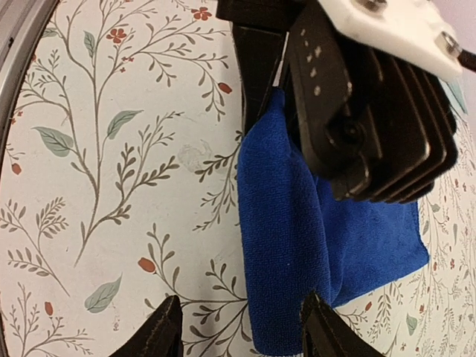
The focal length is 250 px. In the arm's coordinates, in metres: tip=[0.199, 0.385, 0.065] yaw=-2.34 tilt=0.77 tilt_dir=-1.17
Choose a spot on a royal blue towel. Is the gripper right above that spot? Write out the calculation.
Royal blue towel: pixel (308, 242)
Where the gripper would land: (209, 285)
Offset right in the image ≈ 0.041 m
Offset up in the image ≈ 0.026 m
Image right, in the arm's axes = (cos(yaw), sin(yaw)) = (cos(-2.34), sin(-2.34)) = (-0.696, -0.718)
Image up, in the arm's axes = (-sin(yaw), cos(yaw)) = (0.718, -0.696)
Move = offset right * image right + offset up * image up = 0.041 * (-0.696, -0.718) + 0.026 * (0.718, -0.696) = (-0.010, -0.048) m
New position = tip + move = (0.199, 0.385) + (-0.010, -0.048) = (0.189, 0.337) m
Length of the move = sqrt((-0.010)^2 + (-0.048)^2) = 0.049 m
Lined up (within 0.02 m)? 0.049 >= 0.02, so no
